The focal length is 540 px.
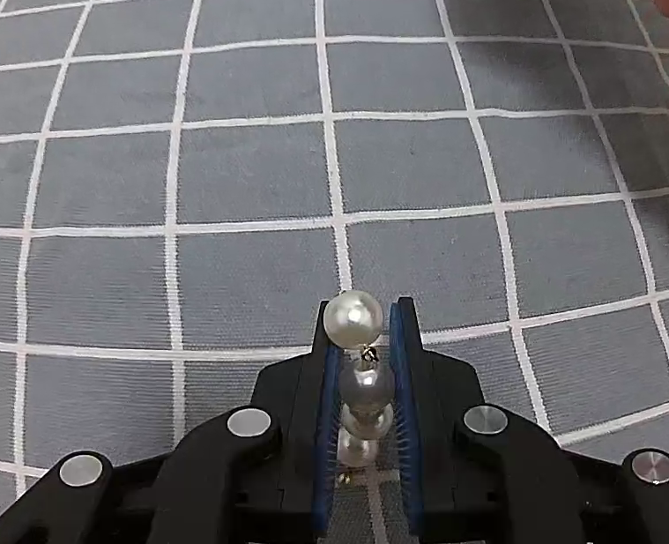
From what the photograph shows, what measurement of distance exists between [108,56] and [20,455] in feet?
0.469

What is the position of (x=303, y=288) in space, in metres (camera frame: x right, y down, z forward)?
(-0.009, 0.005, 0.152)

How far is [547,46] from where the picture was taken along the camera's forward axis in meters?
0.192

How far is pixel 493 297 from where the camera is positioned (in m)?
0.153

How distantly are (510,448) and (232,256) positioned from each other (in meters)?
0.102

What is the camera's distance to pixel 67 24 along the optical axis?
18.8 cm

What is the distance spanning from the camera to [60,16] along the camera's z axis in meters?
0.190

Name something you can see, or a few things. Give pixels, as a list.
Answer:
- pearl strand (360, 372)

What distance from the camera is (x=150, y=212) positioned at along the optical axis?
0.517ft

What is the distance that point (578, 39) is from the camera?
19.5cm

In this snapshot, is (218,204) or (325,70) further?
(325,70)

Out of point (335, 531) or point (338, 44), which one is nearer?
point (335, 531)

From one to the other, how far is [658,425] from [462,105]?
0.411 ft

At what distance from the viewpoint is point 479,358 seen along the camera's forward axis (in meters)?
0.147

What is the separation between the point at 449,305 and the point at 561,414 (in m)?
0.046

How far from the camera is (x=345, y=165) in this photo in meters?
0.166

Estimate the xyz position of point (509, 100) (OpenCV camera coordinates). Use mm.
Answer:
(63, -60, 179)

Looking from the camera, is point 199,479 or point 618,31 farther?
point 618,31
